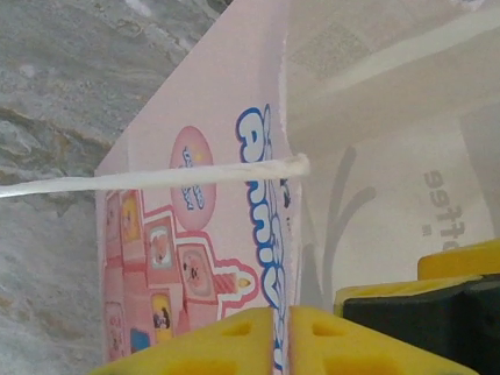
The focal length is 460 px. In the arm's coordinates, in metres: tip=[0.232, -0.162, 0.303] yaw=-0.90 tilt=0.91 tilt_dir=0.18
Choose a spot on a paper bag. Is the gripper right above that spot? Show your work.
Paper bag: pixel (342, 58)
Where the gripper would land: (76, 318)
Gap right in the picture: about 0.060 m
Gap up in the picture: about 0.107 m
Picture right, in the arm's axes = (cos(yaw), sin(yaw)) = (cos(-0.90), sin(-0.90)) = (0.622, -0.783)
Picture up, in the arm's axes = (-sin(yaw), cos(yaw)) = (0.783, 0.622)
Move = gap right * picture right + gap up * picture up = 0.060 * (0.622, -0.783) + 0.107 * (0.783, 0.622) = (0.121, 0.020) m
New position = tip + move = (0.232, -0.162) + (0.121, 0.020) = (0.353, -0.142) m
Distance to move = sqrt(0.121^2 + 0.020^2) = 0.123 m
Lined up (within 0.02 m)? 0.123 >= 0.02, so no
